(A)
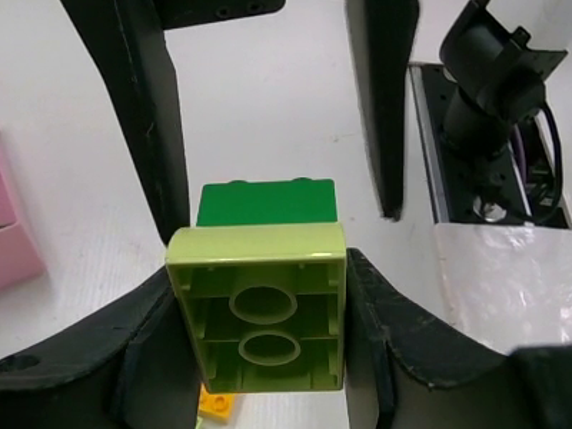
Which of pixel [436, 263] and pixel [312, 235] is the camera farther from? Pixel [436, 263].
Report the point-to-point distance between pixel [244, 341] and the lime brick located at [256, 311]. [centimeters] They're about 0.8cm apart.
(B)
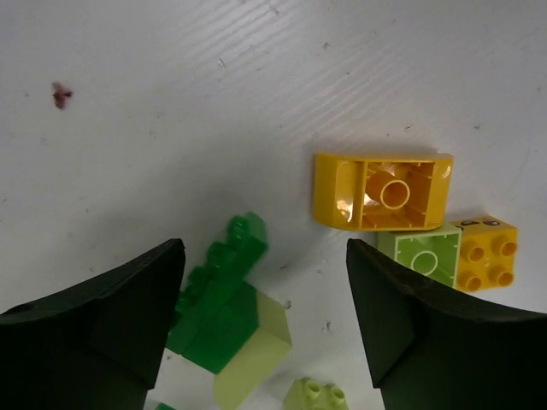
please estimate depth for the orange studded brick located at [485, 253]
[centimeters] That's 15.6cm.
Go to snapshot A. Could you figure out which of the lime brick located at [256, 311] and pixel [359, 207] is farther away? Pixel [359, 207], by depth.
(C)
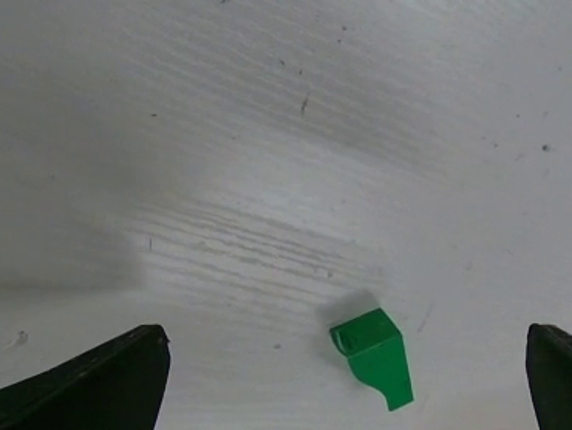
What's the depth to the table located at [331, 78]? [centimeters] Roughly 15.9cm from the viewpoint.
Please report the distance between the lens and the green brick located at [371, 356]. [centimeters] 18.4cm from the camera.
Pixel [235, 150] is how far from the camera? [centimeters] It's roughly 16.0cm from the lens.
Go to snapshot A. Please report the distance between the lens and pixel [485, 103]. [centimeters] Close to 45.0cm.
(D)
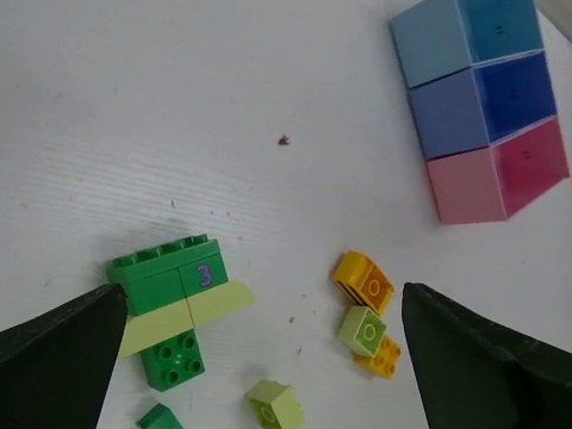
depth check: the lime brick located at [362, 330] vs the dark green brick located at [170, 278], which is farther The lime brick is deeper.
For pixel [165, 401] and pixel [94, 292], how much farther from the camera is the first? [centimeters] 16.0cm.
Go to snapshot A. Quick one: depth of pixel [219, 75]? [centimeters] Maybe 57.7cm.
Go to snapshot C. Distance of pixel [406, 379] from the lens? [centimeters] Somewhere near 19.2cm.
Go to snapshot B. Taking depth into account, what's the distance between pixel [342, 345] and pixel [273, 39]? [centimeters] About 16.1cm, straight-line.
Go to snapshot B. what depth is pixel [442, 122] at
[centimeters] Looks like 15.7cm.
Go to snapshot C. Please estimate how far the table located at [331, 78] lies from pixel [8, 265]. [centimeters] Estimated: 9.2cm.
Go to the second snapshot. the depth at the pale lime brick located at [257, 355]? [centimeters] Close to 14.6cm.
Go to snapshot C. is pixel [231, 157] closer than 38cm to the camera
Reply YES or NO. YES
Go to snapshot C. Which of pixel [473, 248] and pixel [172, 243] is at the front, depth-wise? pixel [172, 243]
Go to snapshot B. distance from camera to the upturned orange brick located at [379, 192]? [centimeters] It's roughly 14.1cm from the lens.
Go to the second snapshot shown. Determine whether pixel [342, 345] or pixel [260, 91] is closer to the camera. It's pixel [260, 91].
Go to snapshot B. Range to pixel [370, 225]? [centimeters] Pixel [370, 225] sits about 14.4cm away.
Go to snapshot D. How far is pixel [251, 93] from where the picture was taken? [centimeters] Maybe 36.2cm.
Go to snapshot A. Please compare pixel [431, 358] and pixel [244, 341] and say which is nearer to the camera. Going with pixel [431, 358].
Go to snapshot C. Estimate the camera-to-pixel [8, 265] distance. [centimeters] It's about 15.4cm away.
